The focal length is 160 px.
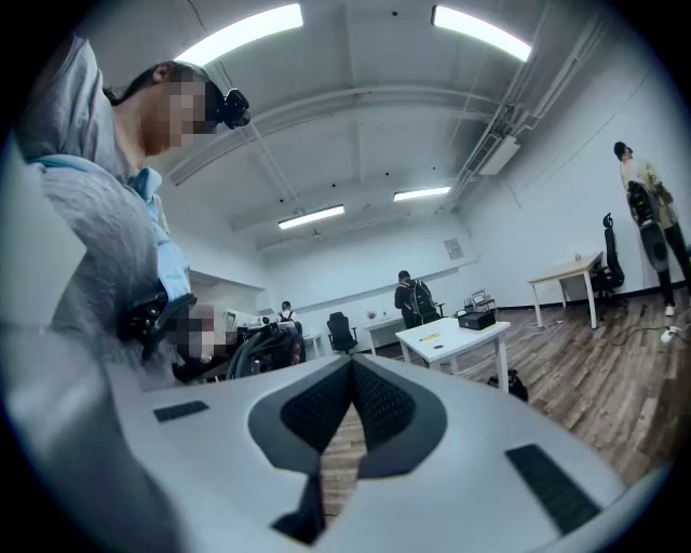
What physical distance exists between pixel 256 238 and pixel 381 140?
335.0cm

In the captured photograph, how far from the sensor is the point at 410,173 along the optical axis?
2.937 metres

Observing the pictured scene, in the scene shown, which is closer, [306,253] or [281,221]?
[281,221]

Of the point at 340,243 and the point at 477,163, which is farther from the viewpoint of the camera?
the point at 340,243

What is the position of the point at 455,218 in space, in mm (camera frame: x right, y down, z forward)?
(2945, -1581, 4069)

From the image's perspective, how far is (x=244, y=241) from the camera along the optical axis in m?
3.281

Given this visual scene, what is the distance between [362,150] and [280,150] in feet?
4.069

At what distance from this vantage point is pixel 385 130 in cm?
197.8

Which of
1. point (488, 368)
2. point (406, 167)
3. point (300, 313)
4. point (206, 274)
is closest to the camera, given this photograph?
point (488, 368)

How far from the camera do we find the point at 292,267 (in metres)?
3.999

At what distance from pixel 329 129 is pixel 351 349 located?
4.218 meters

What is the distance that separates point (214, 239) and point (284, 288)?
1.978 meters

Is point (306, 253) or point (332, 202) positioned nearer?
point (332, 202)

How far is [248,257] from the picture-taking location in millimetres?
3360

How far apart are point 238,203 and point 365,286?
320.5 centimetres

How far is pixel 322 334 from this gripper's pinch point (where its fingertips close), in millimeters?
3948

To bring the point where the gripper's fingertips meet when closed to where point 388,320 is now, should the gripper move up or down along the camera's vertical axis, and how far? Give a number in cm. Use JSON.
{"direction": "down", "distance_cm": 86.4}

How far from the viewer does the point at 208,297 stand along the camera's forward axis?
381.0 cm

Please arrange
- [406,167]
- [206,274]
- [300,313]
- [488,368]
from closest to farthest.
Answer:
[488,368], [206,274], [406,167], [300,313]

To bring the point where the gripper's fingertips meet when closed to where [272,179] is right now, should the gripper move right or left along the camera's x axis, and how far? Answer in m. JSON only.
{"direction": "left", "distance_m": 1.311}

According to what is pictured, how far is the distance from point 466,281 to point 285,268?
4734mm

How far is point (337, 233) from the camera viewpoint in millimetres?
4100

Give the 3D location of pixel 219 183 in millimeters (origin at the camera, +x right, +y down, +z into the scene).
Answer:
(-2134, -1483, 2028)

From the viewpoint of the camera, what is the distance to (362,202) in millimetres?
3397

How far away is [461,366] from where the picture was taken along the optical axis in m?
1.730

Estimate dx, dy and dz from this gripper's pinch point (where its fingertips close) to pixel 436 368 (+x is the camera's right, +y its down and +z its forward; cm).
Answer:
(47.5, 46.6, 66.0)

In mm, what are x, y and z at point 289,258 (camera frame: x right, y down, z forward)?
(-1574, -403, 4040)
